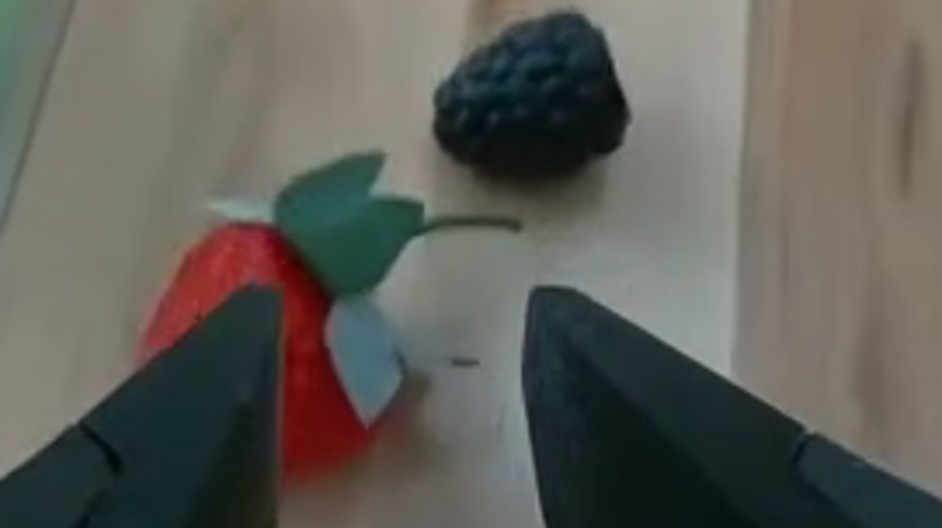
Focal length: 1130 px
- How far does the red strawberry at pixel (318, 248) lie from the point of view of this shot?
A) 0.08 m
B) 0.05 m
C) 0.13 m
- C) 0.13 m
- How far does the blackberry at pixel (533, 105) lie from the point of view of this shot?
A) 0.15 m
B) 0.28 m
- A) 0.15 m
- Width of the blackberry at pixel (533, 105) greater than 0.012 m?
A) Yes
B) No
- A) Yes
